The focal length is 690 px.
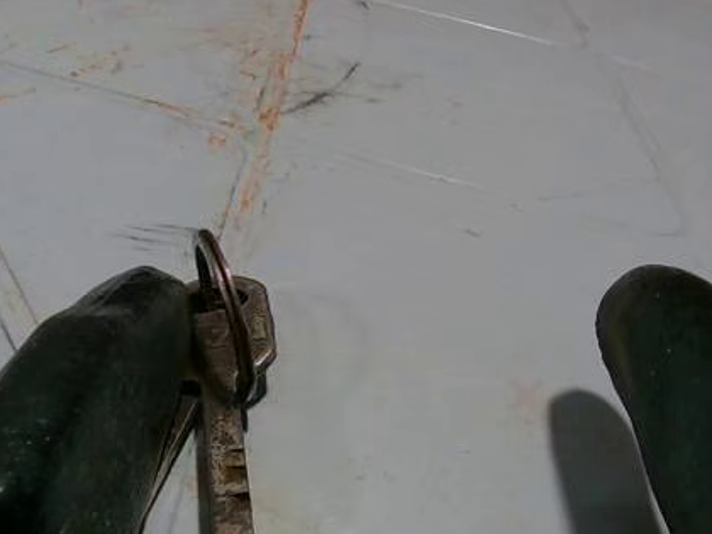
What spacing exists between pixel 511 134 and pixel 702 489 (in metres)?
0.13

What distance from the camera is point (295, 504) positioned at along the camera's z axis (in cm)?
9.8

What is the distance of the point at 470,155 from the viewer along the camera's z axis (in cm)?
18.1

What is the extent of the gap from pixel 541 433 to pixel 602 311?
0.02m

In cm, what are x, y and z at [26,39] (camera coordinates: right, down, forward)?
(-9.1, -6.2, 18.4)

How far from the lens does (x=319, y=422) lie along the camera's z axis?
109 millimetres

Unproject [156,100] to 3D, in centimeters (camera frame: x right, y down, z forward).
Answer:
(-5.1, -4.2, 17.3)

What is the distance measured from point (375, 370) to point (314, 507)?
28mm

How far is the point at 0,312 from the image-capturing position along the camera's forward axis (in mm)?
113

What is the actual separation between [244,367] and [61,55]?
125 millimetres

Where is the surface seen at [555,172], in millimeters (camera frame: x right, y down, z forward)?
(52, -25, 183)

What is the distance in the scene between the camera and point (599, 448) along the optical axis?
0.11 m

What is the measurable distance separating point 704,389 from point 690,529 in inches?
0.74

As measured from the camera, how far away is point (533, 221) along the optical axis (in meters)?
0.16

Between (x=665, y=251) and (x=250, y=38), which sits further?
(x=250, y=38)

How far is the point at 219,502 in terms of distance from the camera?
89mm

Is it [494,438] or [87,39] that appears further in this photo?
[87,39]

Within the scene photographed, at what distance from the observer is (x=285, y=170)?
160 millimetres

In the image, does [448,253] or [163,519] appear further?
[448,253]

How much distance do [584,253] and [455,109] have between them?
6.4 centimetres

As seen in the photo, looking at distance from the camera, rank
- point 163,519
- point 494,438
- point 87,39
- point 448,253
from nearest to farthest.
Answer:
point 163,519, point 494,438, point 448,253, point 87,39

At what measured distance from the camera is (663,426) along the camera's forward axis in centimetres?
8.8

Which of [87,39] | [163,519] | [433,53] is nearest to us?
[163,519]
